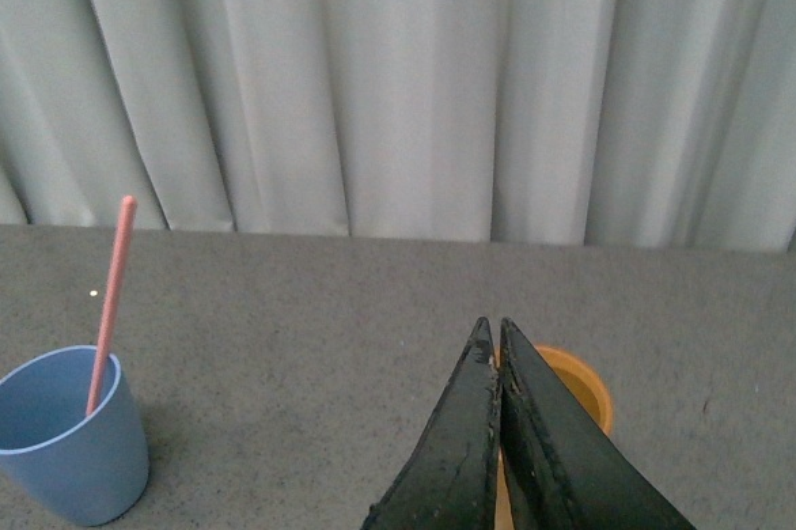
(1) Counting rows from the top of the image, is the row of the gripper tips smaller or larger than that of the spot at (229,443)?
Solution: smaller
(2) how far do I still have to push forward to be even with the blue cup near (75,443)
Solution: 4.8 inches
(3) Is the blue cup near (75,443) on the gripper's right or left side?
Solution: left
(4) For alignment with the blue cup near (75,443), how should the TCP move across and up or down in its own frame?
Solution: left by 8.4 inches, down by 7.8 inches
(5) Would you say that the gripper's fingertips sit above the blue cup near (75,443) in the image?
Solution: yes
